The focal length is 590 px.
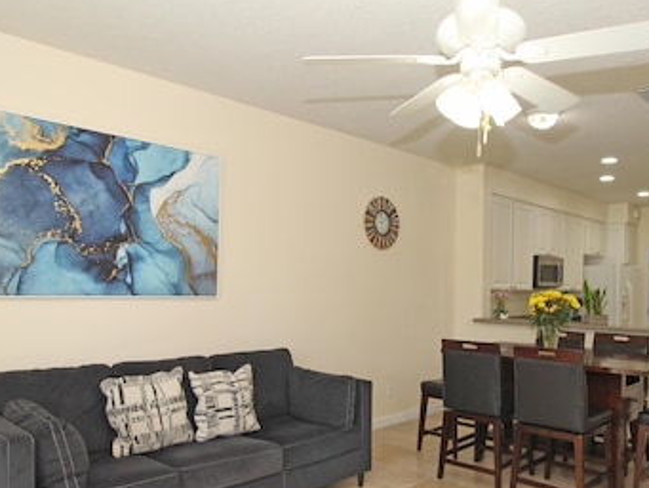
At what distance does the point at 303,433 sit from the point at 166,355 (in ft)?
3.51

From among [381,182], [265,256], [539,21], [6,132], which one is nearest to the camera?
[539,21]

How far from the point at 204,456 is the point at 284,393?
1037mm

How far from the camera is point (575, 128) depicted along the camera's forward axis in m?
4.70

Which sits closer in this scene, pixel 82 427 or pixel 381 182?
pixel 82 427

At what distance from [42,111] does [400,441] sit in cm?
357

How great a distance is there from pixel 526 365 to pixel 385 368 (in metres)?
2.10

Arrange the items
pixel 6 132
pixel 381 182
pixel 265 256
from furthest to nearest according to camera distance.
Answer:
pixel 381 182
pixel 265 256
pixel 6 132

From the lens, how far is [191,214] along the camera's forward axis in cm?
408

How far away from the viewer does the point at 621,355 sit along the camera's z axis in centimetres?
407

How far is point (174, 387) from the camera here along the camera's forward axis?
3421mm

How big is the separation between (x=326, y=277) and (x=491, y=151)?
6.75 ft

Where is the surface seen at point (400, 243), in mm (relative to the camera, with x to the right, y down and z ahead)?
(754, 4, 5658)

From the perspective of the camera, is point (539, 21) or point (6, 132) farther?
point (6, 132)

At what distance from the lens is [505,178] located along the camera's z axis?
642 centimetres

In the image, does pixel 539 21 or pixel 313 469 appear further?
pixel 313 469

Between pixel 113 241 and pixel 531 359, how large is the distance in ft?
8.77

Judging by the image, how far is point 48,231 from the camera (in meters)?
3.49

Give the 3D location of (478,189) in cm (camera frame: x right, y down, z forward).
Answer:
(164, -56, 612)

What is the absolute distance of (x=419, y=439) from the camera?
4546 mm

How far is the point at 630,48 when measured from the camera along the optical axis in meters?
1.91

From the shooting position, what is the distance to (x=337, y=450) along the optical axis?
3634mm

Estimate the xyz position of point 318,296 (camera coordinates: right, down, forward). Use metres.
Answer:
(-0.03, 0.45, 4.90)
